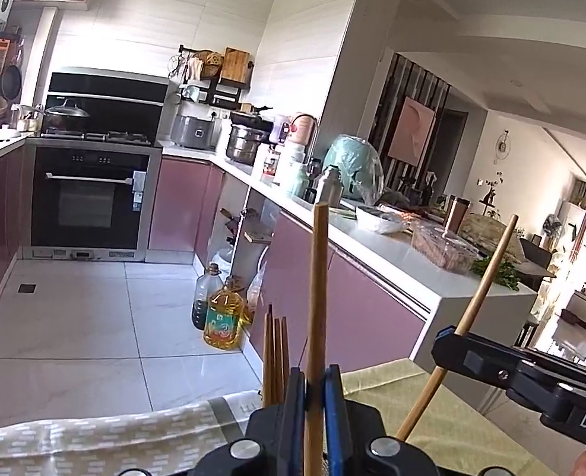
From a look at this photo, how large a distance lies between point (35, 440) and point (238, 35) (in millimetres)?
2969

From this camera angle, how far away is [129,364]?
1404 millimetres

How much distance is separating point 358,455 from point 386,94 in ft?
12.451

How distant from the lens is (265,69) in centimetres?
252.8

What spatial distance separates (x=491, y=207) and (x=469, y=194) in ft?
1.432

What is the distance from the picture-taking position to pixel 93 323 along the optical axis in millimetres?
1590

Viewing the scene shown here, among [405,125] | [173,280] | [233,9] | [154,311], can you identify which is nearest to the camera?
[154,311]

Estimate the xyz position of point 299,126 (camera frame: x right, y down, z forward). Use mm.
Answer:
(29, -572, 1806)

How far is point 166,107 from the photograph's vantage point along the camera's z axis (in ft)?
8.218

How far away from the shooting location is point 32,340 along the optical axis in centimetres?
131.0

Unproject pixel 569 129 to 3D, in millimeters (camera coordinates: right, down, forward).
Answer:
(3180, -1408, 3252)

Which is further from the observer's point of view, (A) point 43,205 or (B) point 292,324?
(A) point 43,205

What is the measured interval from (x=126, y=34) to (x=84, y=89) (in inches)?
20.56

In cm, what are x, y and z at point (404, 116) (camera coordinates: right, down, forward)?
(114.7, -130.2, 358.0)

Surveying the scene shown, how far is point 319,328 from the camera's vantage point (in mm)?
117

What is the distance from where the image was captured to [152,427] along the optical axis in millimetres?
327

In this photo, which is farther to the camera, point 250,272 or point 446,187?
point 446,187

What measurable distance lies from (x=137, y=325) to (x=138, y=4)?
2.263m

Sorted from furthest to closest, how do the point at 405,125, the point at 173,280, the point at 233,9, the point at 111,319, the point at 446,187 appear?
the point at 446,187
the point at 405,125
the point at 233,9
the point at 173,280
the point at 111,319

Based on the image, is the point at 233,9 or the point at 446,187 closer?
the point at 233,9

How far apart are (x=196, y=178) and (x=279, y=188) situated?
0.947 meters

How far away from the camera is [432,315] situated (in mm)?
767

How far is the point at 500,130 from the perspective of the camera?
4245 millimetres
